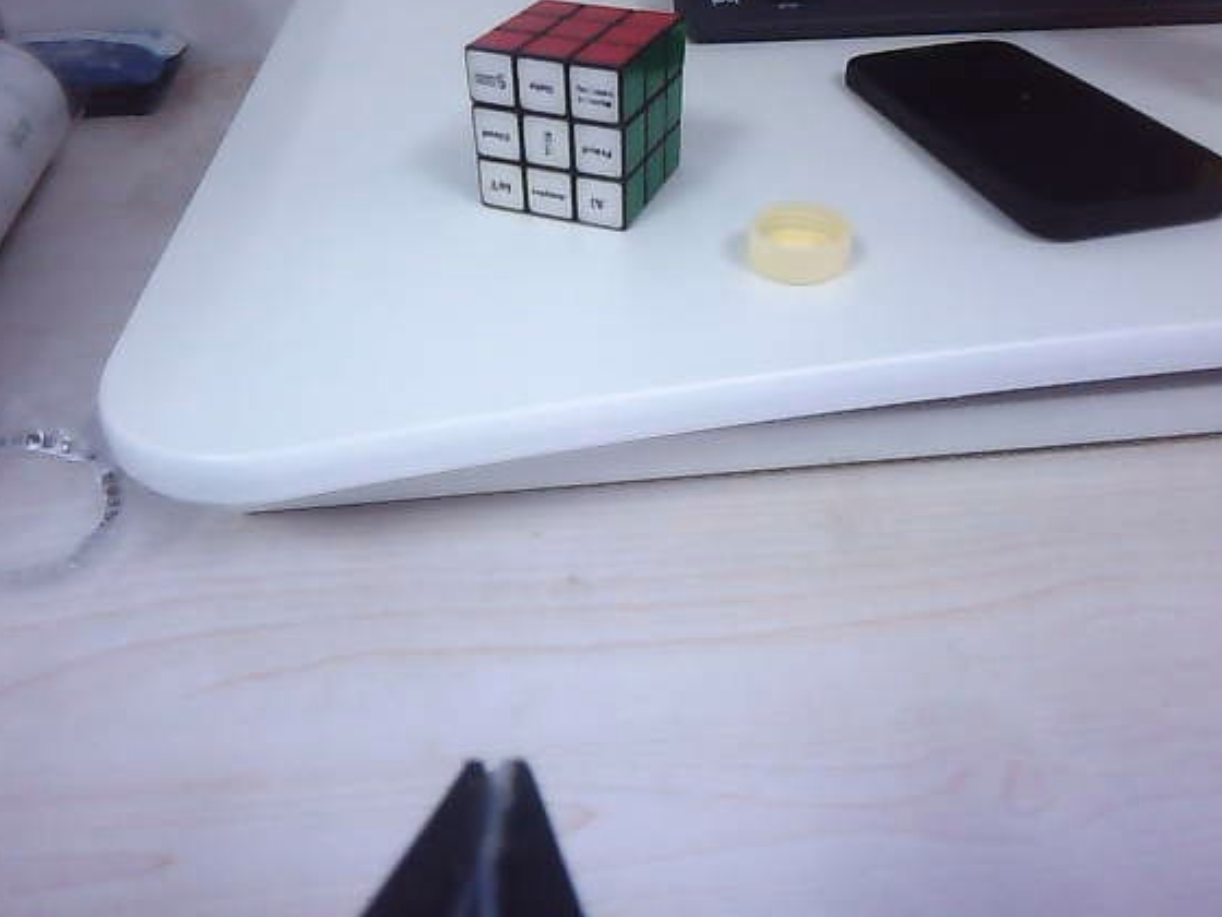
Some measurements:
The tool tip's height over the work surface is 0.141 m.
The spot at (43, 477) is 0.000 m above the work surface.
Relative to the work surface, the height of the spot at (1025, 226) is 0.060 m.
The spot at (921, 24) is 0.064 m above the work surface.
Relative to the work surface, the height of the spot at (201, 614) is 0.000 m.
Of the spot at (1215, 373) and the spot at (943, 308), the spot at (1215, 373) is lower.
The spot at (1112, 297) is 0.057 m above the work surface.
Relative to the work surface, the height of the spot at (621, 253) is 0.057 m.
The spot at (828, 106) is 0.057 m above the work surface.
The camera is 0.229 m above the work surface.
